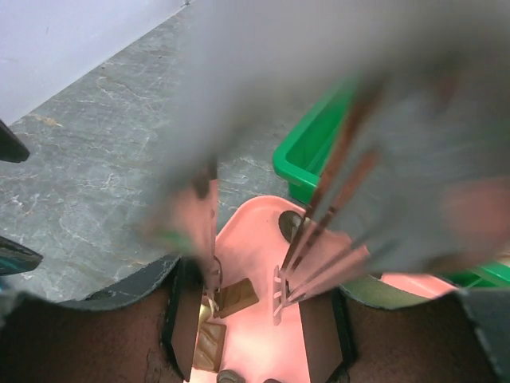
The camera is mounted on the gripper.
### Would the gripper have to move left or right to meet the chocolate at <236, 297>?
Left.

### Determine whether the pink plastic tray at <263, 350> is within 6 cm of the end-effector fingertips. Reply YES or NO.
NO.

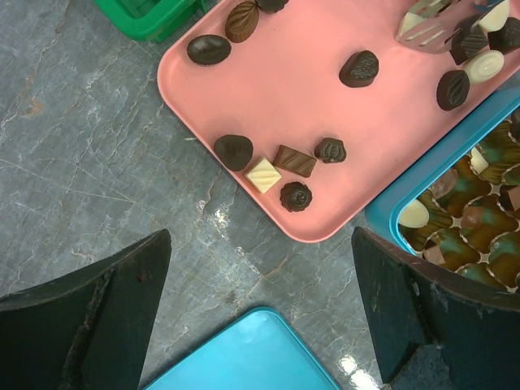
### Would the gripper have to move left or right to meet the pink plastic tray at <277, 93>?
Right.

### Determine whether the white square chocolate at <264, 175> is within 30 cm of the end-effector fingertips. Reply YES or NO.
YES.

